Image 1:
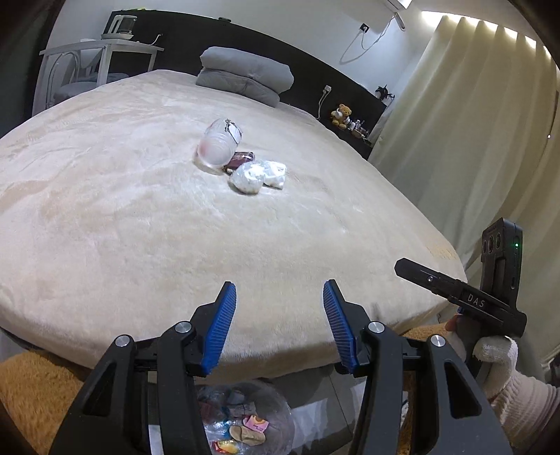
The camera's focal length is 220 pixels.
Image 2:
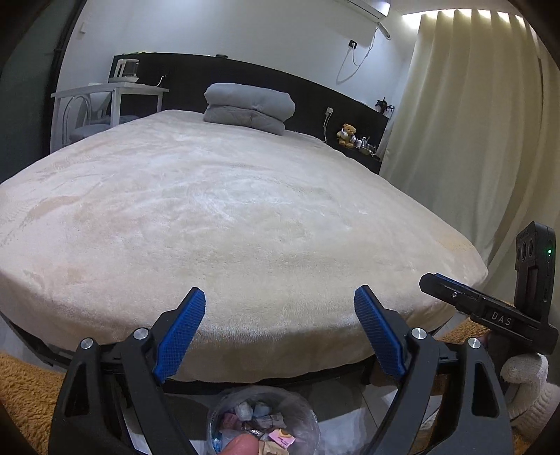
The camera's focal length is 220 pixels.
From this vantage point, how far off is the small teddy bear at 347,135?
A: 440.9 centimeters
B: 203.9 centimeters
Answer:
B
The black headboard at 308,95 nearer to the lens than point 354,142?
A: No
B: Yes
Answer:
B
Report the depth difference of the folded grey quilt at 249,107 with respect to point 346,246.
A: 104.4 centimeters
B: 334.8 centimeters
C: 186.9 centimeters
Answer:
A
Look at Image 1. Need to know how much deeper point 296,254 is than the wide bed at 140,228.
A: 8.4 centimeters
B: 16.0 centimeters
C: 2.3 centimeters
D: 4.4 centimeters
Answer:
A
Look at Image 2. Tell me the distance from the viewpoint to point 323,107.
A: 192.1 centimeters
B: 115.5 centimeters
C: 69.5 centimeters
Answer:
A
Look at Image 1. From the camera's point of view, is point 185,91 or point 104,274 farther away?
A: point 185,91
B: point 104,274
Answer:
A
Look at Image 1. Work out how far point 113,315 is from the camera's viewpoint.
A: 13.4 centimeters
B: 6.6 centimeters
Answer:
A
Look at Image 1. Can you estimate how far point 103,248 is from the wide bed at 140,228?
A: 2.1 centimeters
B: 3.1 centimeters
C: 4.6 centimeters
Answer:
C
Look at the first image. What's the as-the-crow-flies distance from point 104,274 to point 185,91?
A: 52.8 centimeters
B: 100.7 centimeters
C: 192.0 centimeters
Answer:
B
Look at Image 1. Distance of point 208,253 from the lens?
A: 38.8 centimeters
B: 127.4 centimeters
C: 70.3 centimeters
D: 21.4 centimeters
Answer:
D
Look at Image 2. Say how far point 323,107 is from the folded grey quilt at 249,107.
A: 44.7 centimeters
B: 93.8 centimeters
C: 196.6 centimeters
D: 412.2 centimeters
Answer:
B
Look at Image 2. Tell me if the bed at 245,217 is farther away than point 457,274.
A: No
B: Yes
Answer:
A
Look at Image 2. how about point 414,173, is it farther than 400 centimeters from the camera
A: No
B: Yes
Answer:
A
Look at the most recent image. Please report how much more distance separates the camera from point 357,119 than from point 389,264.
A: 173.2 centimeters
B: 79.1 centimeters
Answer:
A
